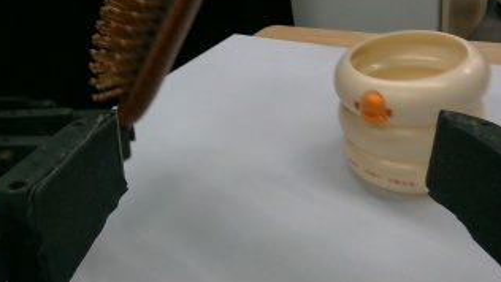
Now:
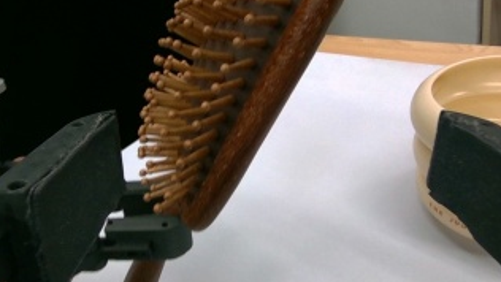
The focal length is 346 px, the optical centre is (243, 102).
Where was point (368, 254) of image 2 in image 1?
[295, 203]
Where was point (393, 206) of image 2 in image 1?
[323, 166]
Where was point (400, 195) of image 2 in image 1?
[329, 157]
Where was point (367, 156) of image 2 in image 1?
[306, 126]
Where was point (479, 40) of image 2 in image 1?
hidden
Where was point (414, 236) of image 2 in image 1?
[336, 189]
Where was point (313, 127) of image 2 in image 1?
[263, 103]
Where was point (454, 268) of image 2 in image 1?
[364, 212]
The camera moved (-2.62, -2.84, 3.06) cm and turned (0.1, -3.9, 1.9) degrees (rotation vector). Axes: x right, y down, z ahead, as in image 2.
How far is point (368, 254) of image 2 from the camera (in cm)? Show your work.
In image 1: (295, 203)
Lens distortion: small
With the camera's turn undone = (295, 203) rotated by (-0.1, 3.9, -1.9) degrees = (323, 203)
Disparity in y = 203 - 254 = -51 px
Pixels from centre = 203 - 102 = 101 px
Depth = (focal length * move down - pixels from centre * move ahead) / disparity = (346 * (-2.84) - 101 * 3.06) / (-51) = (-982.64 - 309.06) / (-51) = -1291.7 / (-51) = 25.3 cm
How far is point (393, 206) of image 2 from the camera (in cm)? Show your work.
In image 1: (323, 166)
Lens distortion: small
With the camera's turn undone = (323, 166) rotated by (-0.1, 3.9, -1.9) degrees = (350, 165)
Disparity in x = 350 - 393 = -43 px
Pixels from centre = 350 - 243 = 107 px
Depth = (focal length * move right - pixels from centre * move ahead) / disparity = (346 * (-2.62) - 107 * 3.06) / (-43) = (-906.52 - 327.42) / (-43) = -1233.94 / (-43) = 28.7 cm
